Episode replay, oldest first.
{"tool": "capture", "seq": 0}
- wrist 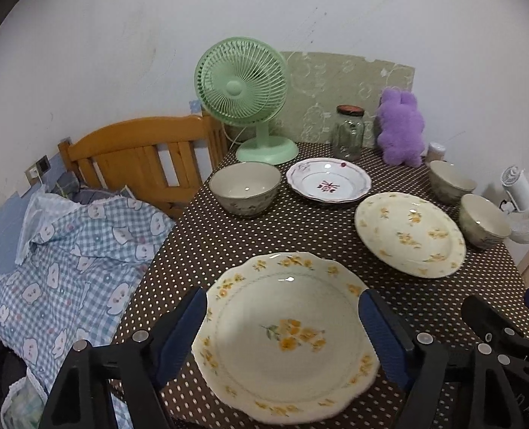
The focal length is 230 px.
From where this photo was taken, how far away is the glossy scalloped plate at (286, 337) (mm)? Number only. 240
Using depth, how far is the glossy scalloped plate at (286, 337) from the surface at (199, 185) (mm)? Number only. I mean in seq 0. 706
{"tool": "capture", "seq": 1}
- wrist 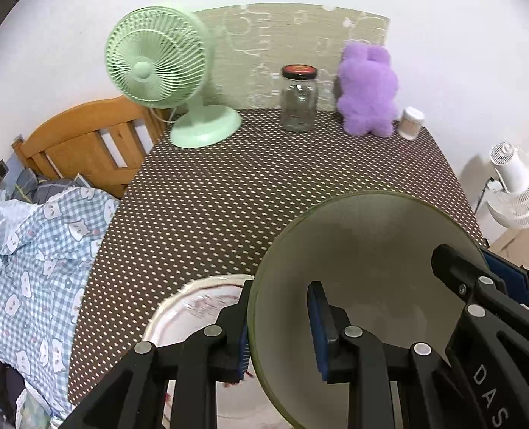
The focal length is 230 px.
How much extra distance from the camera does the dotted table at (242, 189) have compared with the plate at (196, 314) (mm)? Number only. 162
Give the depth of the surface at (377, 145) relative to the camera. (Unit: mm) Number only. 446
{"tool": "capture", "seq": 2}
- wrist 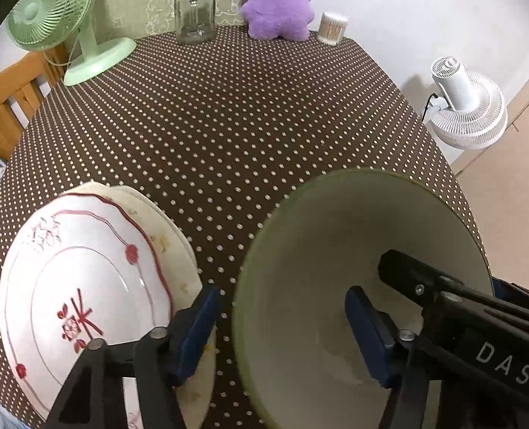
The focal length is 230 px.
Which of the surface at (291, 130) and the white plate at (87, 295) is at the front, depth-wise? white plate at (87, 295)
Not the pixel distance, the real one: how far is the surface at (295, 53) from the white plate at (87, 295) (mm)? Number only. 435
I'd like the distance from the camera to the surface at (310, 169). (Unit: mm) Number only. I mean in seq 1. 403
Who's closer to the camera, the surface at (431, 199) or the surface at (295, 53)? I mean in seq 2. surface at (431, 199)
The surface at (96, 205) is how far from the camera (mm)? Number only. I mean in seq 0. 748
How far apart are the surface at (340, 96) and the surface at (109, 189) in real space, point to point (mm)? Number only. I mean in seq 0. 1037
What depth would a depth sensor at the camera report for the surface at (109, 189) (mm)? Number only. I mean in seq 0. 928
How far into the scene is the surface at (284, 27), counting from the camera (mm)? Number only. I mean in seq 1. 387
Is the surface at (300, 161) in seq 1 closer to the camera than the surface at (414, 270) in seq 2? nope
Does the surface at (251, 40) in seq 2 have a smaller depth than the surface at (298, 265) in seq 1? nope
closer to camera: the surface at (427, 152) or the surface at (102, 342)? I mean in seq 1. surface at (102, 342)
